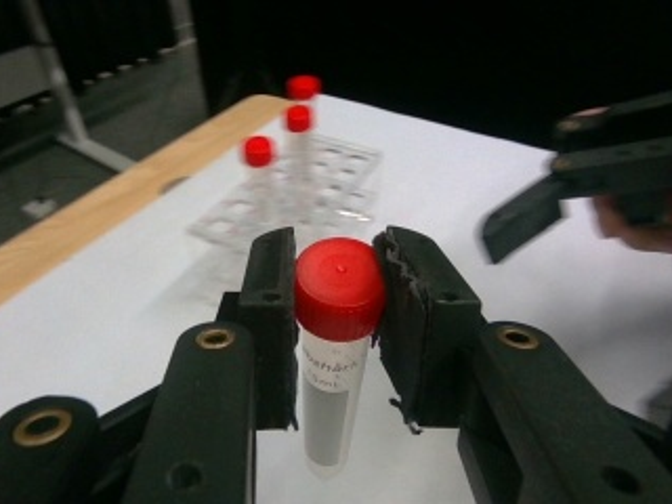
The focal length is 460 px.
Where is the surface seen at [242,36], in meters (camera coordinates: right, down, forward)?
(-0.300, -0.687, 1.430)

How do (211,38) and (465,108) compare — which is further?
(211,38)

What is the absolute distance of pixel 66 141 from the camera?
1678 millimetres

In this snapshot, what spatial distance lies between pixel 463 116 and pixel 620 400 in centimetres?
88.3

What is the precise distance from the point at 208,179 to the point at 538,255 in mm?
324

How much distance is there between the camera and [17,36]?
157.6 centimetres

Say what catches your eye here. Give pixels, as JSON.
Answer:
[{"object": "clear tube", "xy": [332, 404]}]

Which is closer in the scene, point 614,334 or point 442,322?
point 442,322

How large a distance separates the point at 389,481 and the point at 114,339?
21.1 cm

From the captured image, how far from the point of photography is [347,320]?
86 mm

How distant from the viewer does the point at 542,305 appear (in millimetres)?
360

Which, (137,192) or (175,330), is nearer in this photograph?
(175,330)

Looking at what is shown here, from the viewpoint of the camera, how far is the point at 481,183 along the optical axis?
0.479 m

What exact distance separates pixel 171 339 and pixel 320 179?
164mm

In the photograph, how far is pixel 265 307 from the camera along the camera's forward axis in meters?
0.074

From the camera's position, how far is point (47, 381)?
0.957 ft

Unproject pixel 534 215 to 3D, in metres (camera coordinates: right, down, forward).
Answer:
(0.085, -0.016, 0.204)

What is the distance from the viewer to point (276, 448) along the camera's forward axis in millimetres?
269
